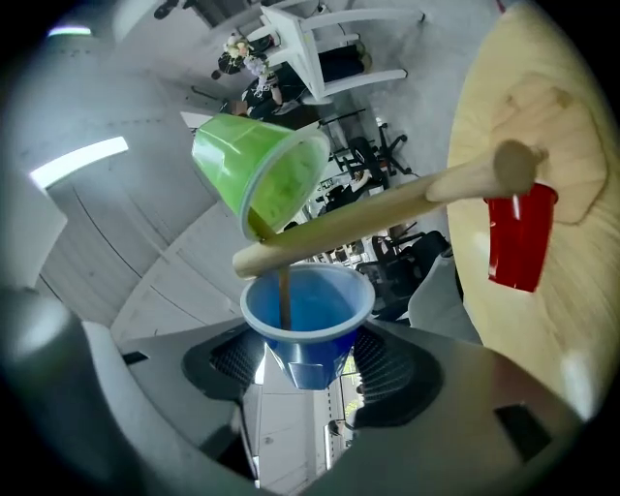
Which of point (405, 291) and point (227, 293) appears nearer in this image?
point (405, 291)

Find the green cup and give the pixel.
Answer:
(255,164)

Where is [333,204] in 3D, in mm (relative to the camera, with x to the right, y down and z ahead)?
(353, -574, 1905)

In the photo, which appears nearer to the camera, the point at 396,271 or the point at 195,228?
the point at 396,271

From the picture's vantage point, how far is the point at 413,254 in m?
1.156

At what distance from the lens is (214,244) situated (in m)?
2.268

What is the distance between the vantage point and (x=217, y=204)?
7.665 ft

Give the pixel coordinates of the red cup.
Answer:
(519, 238)

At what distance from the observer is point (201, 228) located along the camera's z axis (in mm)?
2081

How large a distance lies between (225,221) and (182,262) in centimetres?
130.4

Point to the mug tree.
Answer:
(387, 209)

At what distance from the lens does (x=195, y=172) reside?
7.150 feet

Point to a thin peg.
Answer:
[284,296]

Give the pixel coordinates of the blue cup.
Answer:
(308, 315)

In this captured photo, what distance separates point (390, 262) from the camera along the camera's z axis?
4.134 feet

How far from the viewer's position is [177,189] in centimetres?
177.4

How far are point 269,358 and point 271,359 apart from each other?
2.72 inches

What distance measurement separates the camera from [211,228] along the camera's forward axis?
2.305 meters

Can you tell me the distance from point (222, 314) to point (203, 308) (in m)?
0.325

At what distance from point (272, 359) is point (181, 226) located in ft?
9.362

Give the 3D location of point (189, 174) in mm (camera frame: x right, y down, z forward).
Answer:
(-2073, -1288, 2035)

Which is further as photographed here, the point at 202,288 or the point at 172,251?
the point at 202,288
